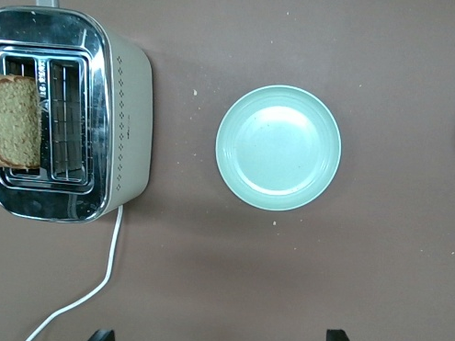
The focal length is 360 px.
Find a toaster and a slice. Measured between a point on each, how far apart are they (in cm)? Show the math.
Toaster: pixel (91, 74), depth ≈ 40.3 cm
Slice: pixel (5, 107), depth ≈ 39.2 cm
Difference in the image plane ≈ 9.9 cm
Depth difference = 40.3 − 39.2 = 1.1 cm
Distance = √(difference in the image plane² + depth difference²) = √(9.9² + 1.1²) = 10.0 cm
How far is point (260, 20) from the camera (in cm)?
55.2
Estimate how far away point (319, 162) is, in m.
0.582
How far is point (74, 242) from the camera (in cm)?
64.4
